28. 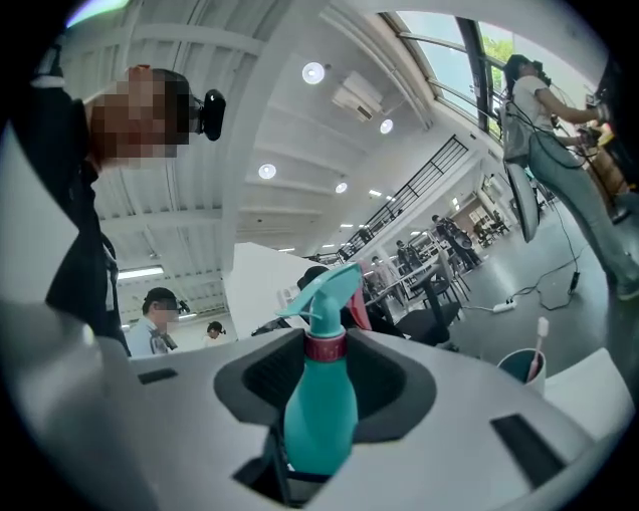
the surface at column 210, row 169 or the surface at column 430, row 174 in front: The surface at column 210, row 169.
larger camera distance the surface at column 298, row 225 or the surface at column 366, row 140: The surface at column 298, row 225.
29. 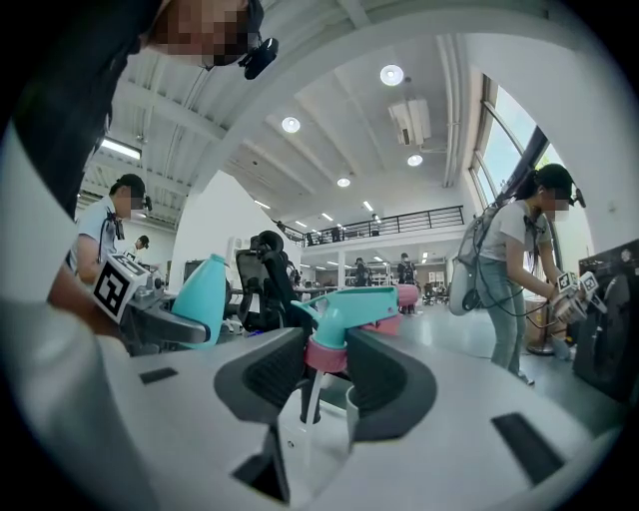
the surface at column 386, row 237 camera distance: 5.6 m.
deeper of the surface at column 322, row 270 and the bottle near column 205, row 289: The surface at column 322, row 270.
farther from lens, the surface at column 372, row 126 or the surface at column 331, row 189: The surface at column 331, row 189.
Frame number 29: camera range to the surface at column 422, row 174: 5.2 m.
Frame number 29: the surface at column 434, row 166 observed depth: 4.6 m.
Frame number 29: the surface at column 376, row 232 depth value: 6.1 m.
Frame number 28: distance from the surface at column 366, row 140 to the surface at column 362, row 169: 1.4 m.
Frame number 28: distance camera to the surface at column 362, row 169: 6.1 m.
